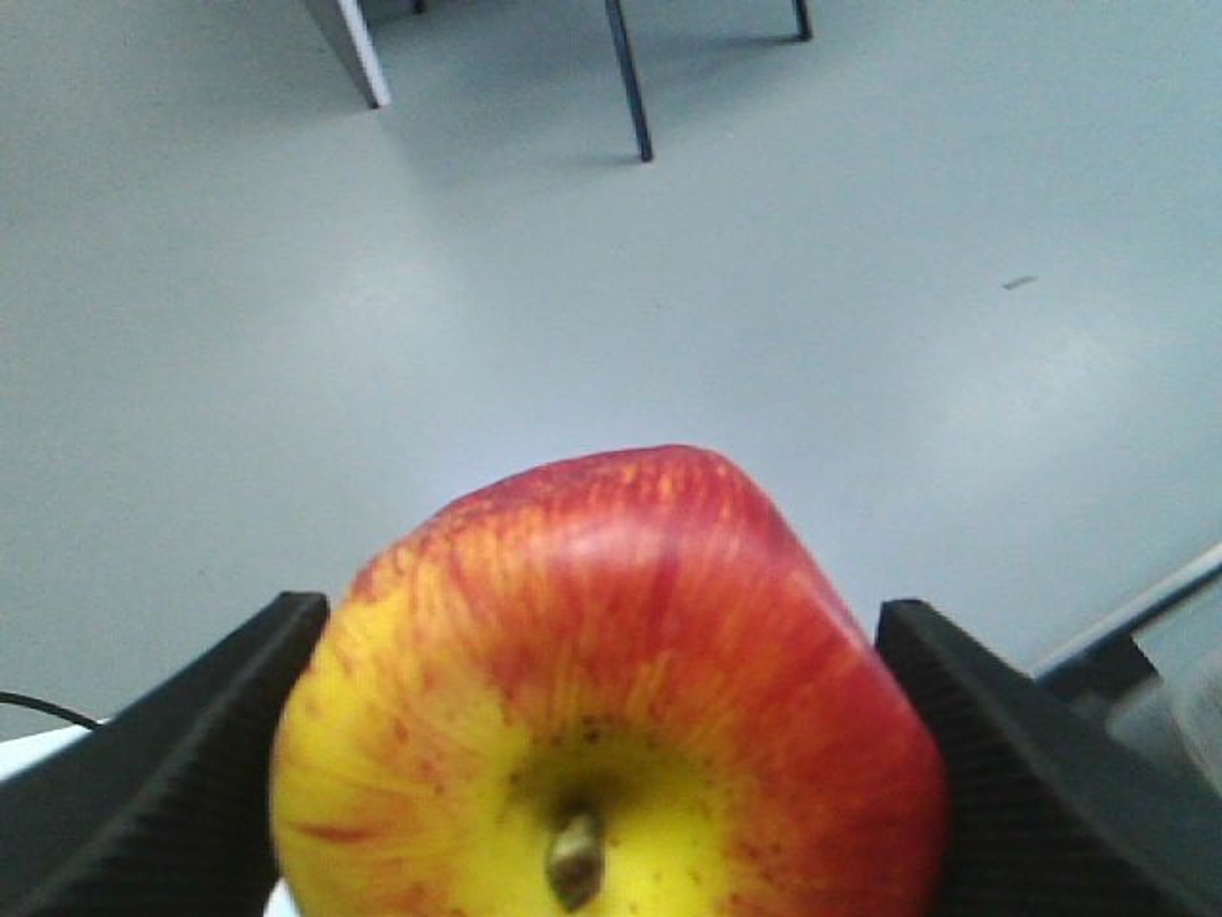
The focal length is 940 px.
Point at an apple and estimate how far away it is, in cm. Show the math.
Location: (596, 698)
Edges: (300, 681), (894, 681)
Apparent span = 894 - 300 = 594 px
Actual span ~ 6.2 cm
Depth = focal length * actual span / apparent span = 940 * 6.2 / 594 = 9.8 cm
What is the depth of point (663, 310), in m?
1.331
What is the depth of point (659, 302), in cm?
133.8
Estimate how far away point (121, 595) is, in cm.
120.6
